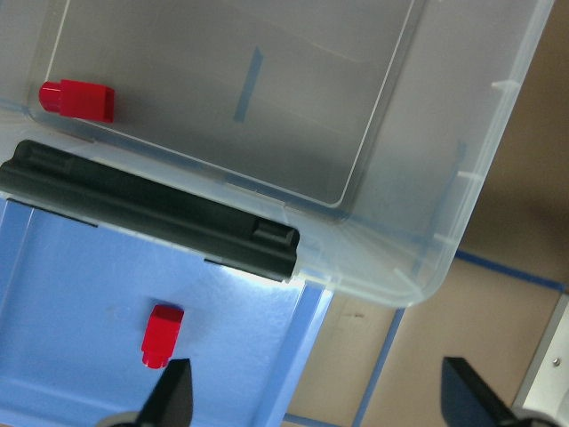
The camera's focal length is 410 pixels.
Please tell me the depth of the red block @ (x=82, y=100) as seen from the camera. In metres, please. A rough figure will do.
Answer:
0.36 metres
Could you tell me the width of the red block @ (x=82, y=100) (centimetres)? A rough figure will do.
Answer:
3 centimetres
